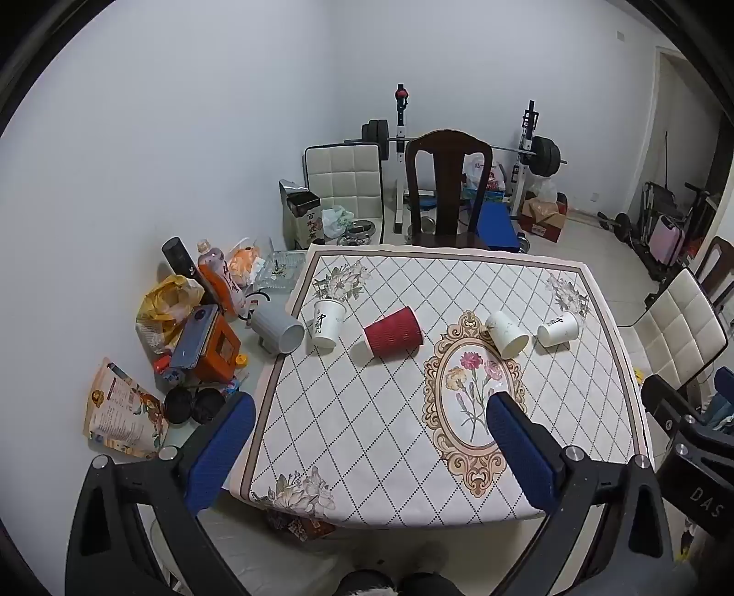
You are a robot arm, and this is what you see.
Is the white paper cup at x=327, y=323's width under 0.96 inches?
=> no
How far is it from the orange box at x=215, y=348 over to the dark wooden chair at x=447, y=188, in inches?
=> 46.9 inches
Can you estimate how long the white paper cup at x=327, y=323 is, in inches?
=> 4.1 inches
what is distance of the yellow bag to the camera
I need it in inches.
=> 19.7 inches
Along the viewing direction, how far away is the table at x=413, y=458, in inches?
=> 17.4 inches
Measure the red ribbed cup at x=394, y=337 to the grey ribbed cup at x=278, y=329, straight line. I need it in inches.
=> 9.2 inches
